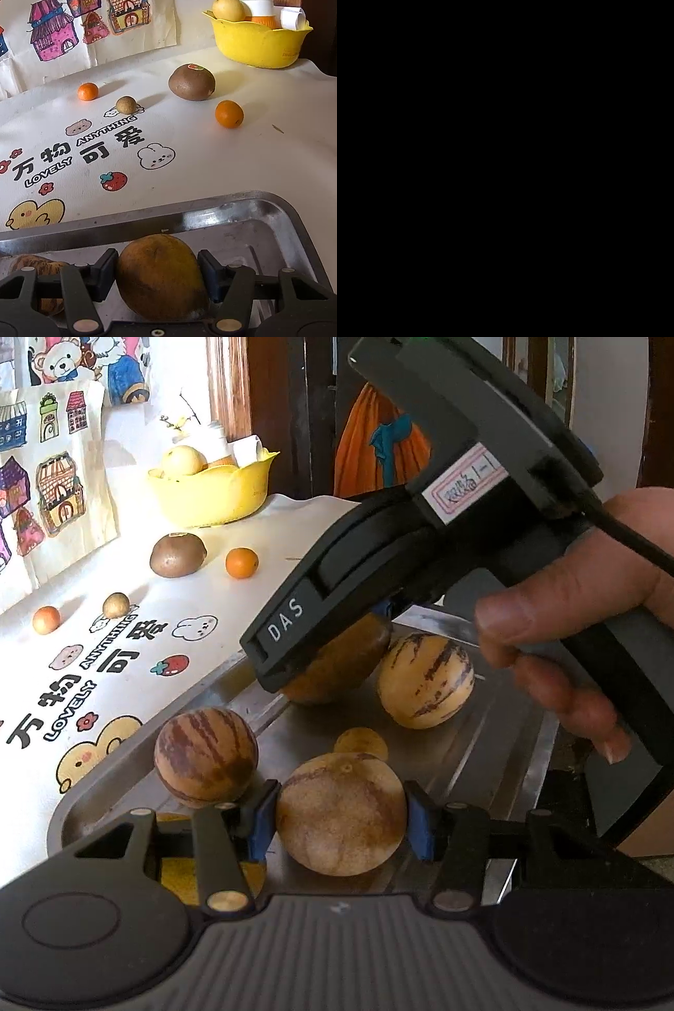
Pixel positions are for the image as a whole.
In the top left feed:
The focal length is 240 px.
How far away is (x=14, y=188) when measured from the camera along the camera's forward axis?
0.252m

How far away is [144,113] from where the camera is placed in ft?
1.083

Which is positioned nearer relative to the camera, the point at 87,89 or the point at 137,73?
the point at 87,89

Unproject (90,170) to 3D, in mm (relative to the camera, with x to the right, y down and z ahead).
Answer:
(-85, 2, 260)

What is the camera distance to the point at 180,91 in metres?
0.327

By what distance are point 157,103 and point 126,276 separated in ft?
0.929

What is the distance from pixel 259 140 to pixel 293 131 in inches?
2.23

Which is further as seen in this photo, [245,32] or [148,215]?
[245,32]

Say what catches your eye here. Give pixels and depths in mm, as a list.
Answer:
- metal tray (295, 219): 175 mm
- mango (162, 280): 99 mm

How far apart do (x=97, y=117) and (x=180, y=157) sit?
15.1 cm

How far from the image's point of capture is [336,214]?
190 millimetres

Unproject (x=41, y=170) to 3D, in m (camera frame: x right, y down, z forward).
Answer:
(-0.154, 0.000, 0.269)

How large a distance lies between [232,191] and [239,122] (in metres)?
0.099

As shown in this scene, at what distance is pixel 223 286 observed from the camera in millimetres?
90

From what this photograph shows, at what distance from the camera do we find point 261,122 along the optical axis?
11.70 inches

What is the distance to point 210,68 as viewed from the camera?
1.393 ft

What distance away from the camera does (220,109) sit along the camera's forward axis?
0.282m
